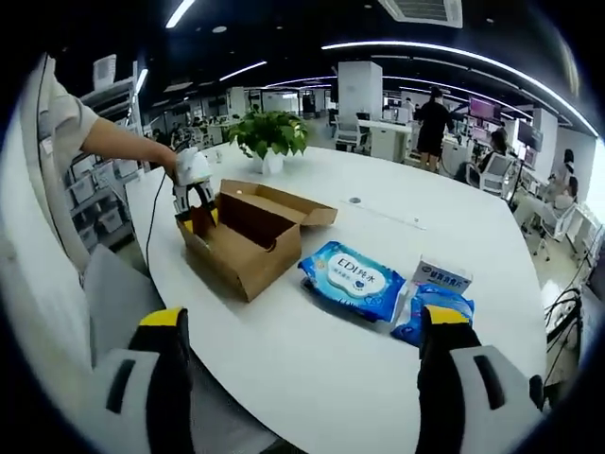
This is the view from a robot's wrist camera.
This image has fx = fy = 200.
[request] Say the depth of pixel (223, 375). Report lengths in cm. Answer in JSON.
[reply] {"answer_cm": 21.3}
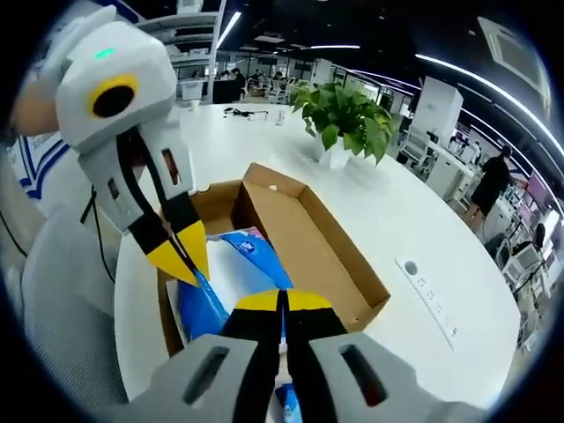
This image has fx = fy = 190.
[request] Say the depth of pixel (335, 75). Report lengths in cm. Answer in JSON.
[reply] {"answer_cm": 507.8}
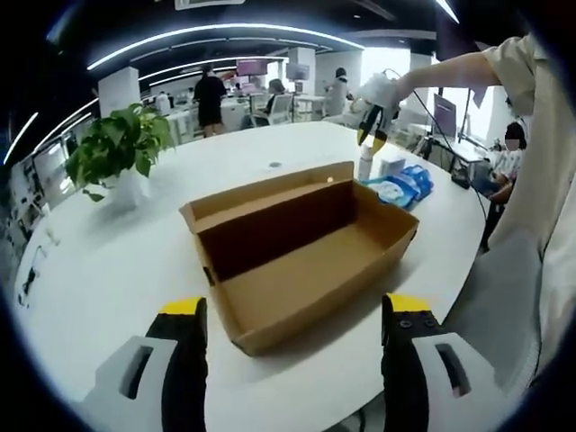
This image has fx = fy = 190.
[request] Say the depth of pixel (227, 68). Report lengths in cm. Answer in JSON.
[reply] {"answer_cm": 459.0}
